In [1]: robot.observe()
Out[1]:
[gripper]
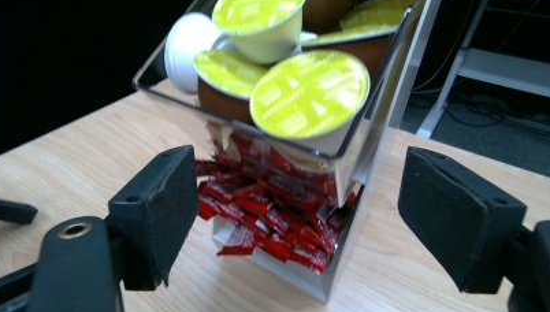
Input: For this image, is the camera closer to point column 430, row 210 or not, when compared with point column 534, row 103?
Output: yes
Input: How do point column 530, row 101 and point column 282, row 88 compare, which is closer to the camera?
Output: point column 282, row 88
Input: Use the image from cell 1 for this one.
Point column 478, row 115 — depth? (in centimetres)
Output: around 177.8 cm
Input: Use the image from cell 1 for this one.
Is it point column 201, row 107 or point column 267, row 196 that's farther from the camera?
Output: point column 267, row 196
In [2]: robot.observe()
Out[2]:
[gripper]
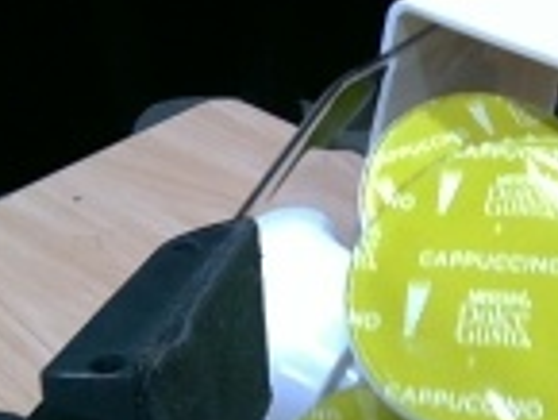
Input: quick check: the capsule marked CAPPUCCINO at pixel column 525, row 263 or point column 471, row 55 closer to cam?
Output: the capsule marked CAPPUCCINO at pixel column 525, row 263
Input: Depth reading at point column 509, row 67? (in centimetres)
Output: around 18.9 cm
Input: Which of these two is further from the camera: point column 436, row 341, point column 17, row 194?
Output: point column 17, row 194
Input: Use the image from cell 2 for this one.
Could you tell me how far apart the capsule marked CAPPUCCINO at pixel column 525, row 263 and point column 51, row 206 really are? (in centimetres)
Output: around 46.4 cm
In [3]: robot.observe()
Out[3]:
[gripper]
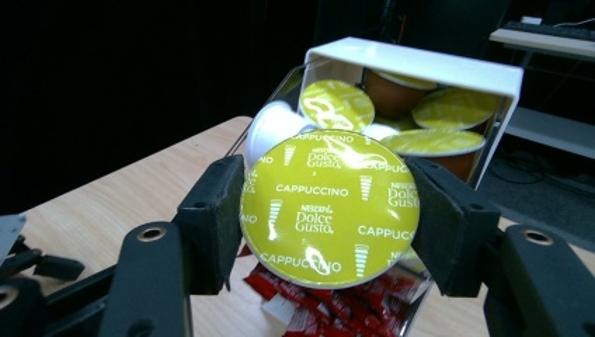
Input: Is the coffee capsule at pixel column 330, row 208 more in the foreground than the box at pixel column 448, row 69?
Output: yes
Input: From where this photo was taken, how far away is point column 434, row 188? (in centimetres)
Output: around 8.5 cm
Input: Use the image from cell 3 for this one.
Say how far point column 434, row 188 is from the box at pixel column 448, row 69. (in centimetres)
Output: around 14.8 cm
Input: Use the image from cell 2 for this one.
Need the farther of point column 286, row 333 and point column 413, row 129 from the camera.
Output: point column 413, row 129
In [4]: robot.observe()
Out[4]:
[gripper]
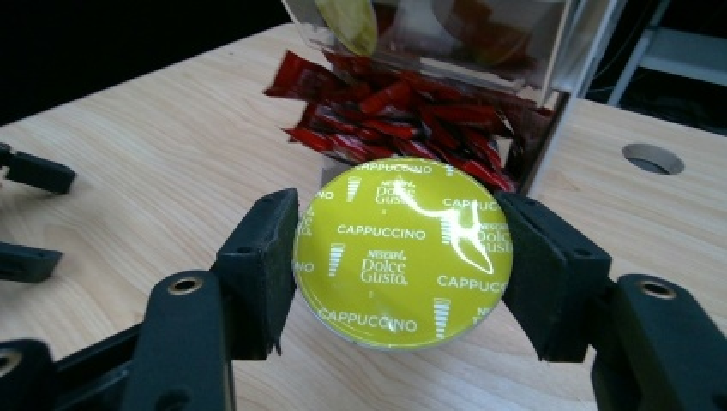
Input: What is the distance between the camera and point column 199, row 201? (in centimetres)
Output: around 30.1 cm
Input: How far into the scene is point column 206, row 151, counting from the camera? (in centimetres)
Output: around 35.0 cm
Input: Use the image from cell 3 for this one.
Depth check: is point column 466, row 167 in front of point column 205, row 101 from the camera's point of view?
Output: yes
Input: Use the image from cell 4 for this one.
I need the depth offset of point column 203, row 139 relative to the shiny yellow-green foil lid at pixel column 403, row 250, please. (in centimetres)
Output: around 27.3 cm
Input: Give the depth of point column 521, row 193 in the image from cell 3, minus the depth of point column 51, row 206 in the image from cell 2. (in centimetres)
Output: 105.8 cm
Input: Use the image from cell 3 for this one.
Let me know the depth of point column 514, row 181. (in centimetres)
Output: around 168.9 cm
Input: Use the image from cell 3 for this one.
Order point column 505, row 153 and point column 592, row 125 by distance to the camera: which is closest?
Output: point column 592, row 125
